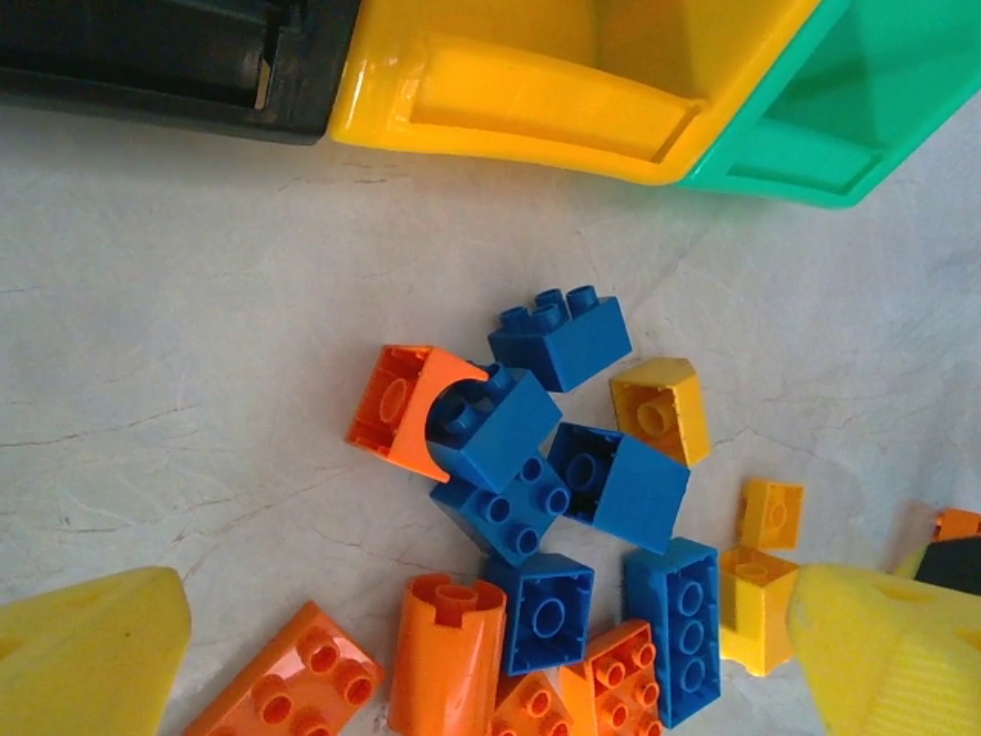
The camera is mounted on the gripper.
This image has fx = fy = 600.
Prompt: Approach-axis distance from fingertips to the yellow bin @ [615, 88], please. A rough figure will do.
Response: 11 centimeters

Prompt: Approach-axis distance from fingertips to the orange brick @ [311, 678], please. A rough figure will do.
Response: 4 centimeters

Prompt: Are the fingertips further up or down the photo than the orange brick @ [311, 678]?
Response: up

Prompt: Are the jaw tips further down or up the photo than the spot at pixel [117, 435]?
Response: down

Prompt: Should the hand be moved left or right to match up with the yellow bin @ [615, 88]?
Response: right

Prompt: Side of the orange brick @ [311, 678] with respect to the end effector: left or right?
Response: left

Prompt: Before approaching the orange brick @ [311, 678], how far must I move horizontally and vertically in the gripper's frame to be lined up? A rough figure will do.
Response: 5 centimeters to the left; 8 centimeters down

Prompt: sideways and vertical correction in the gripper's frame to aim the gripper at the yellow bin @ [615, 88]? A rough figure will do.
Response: 4 centimeters to the right; 7 centimeters up

